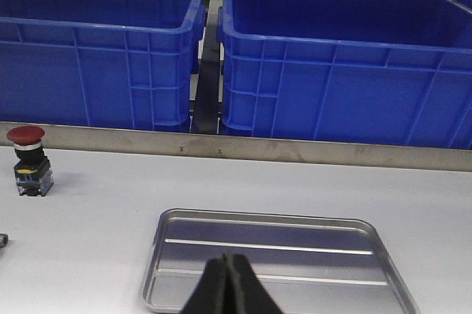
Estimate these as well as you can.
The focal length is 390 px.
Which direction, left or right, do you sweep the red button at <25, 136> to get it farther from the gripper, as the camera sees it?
left
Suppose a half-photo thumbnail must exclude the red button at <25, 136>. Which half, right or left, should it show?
right
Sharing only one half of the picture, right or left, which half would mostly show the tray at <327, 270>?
right
